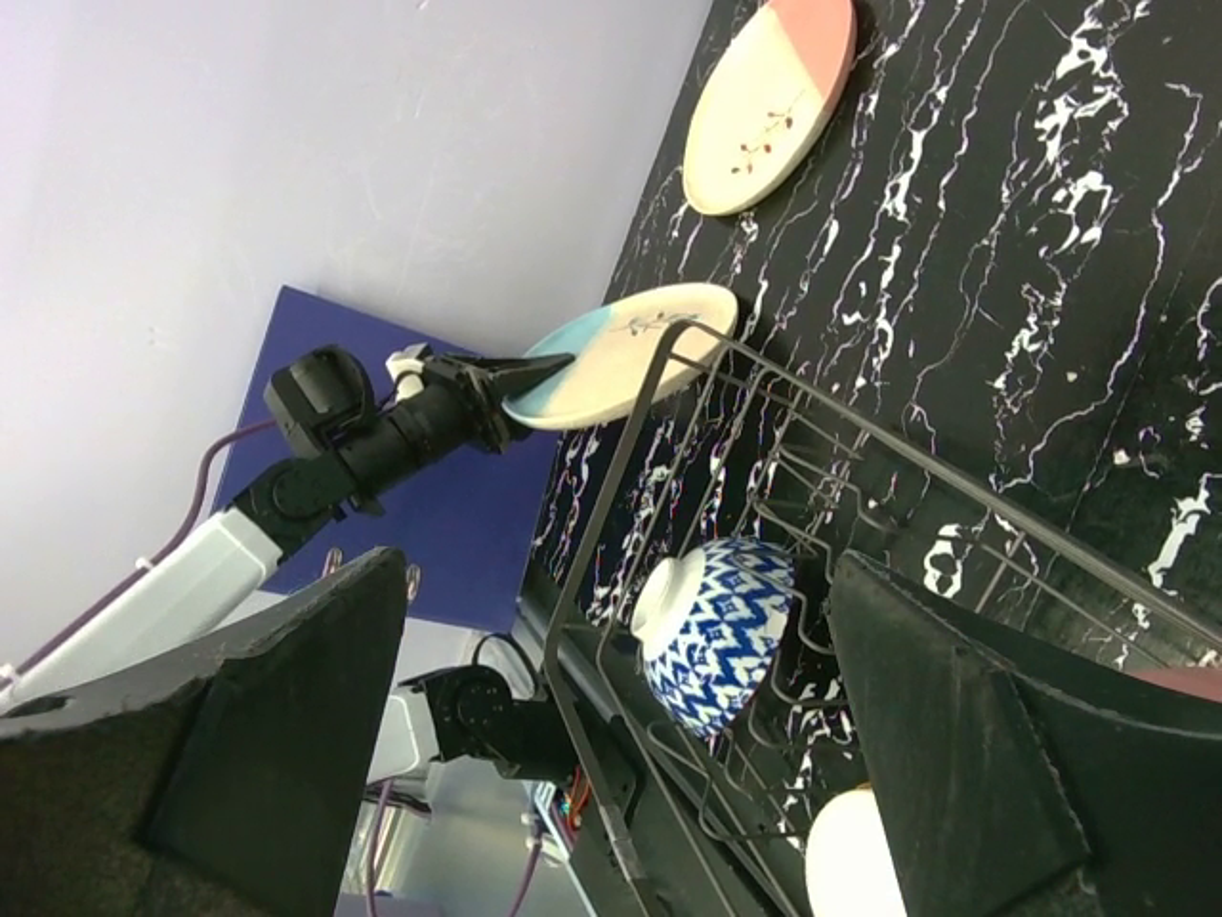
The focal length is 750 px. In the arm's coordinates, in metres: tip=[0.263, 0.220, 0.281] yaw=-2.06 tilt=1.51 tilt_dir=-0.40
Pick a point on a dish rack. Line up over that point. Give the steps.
Dish rack: pixel (774, 463)
Going straight down, the gripper lands at: (1219, 740)
Gap right in the picture ~ -0.186 m
Gap up in the picture ~ 0.226 m
Picture right, in the arm's axes = (cos(yaw), sin(yaw)) = (cos(-2.06), sin(-2.06)) = (-0.470, -0.883)
Picture up, in the arm's axes = (-sin(yaw), cos(yaw)) = (0.883, -0.470)
Move = gap right * picture right + gap up * picture up = -0.186 * (-0.470, -0.883) + 0.226 * (0.883, -0.470) = (0.287, 0.058) m
Goal = tip + move = (0.263, 0.220) + (0.287, 0.058) = (0.550, 0.278) m
Distance to move = sqrt(0.287**2 + 0.058**2) = 0.293 m
Lined up to begin with (within 0.02 m)? 0.293 >= 0.02, so no
